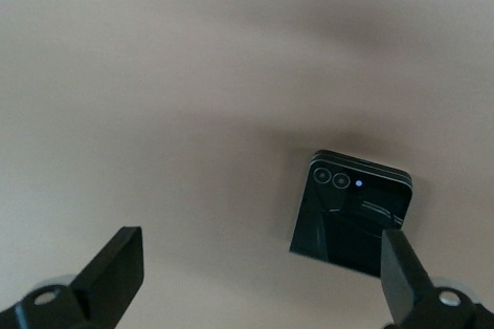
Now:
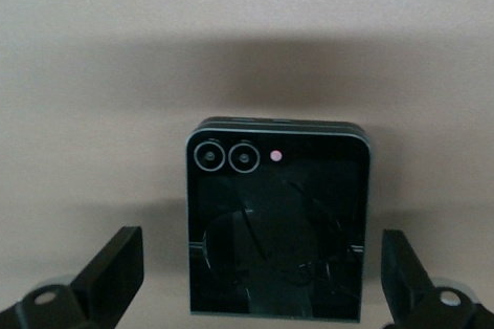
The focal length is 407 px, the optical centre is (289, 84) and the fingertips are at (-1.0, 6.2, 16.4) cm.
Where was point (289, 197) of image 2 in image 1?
[361, 206]
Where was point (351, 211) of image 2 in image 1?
[394, 221]
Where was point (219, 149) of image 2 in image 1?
[328, 173]
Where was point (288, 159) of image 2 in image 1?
[365, 186]
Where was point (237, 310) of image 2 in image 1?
[317, 257]
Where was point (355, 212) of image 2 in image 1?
[396, 222]
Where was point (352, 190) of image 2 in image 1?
[397, 211]
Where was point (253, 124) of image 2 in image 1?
[349, 161]
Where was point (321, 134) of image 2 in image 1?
[387, 178]
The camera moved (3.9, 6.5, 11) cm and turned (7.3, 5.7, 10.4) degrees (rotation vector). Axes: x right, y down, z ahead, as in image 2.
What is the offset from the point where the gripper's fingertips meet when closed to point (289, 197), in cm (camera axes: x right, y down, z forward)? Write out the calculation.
Match in image 1: (361, 206)
Lens distortion: small
Corrected for the turn = (361, 206) rotated by (-7.3, -5.7, -10.4) degrees = (348, 250)
Shift in x = 348 - 289 = 59 px
Pixels from centre = 348 - 289 = 59 px
Depth = (focal length * move right - pixels from centre * move ahead) / shift = (407 * 3.9 - 59 * 11) / 59 = (1587.3 - 649) / 59 = 938.3 / 59 = 15.9 cm
Right of the camera = (x - centre x) * depth / focal length = (289 - 289) * 15.9 / 407 = 0.0 cm
Down from the camera = (y - centre y) * depth / focal length = (197 - 84) * 15.9 / 407 = 4.4 cm
Offset = (right, down, depth) - fingertips = (0.0, 4.4, 15.9) - (-1.0, 6.2, 16.4) = (1.0, -1.8, -0.5) cm
Between the fingers? no
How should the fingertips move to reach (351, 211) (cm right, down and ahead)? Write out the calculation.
Match in image 1: (394, 221)
Lens distortion: small
Corrected for the turn = (394, 221) rotated by (-7.3, -5.7, -10.4) degrees = (384, 259)
Shift in y = 259 - 211 = 48 px
Pixels from centre = 259 - 84 = 175 px
Depth = (focal length * move down - pixels from centre * move ahead) / shift = (407 * 6.5 - 175 * 11) / 48 = (2645.5 - 1925) / 48 = 720.5 / 48 = 15.0 cm
Right of the camera = (x - centre x) * depth / focal length = (351 - 289) * 15.0 / 407 = 2.3 cm
Down from the camera = (y - centre y) * depth / focal length = (211 - 84) * 15.0 / 407 = 4.7 cm
Offset = (right, down, depth) - fingertips = (2.3, 4.7, 15.0) - (-1.0, 6.2, 16.4) = (3.3, -1.5, -1.4) cm
Between the fingers? maybe
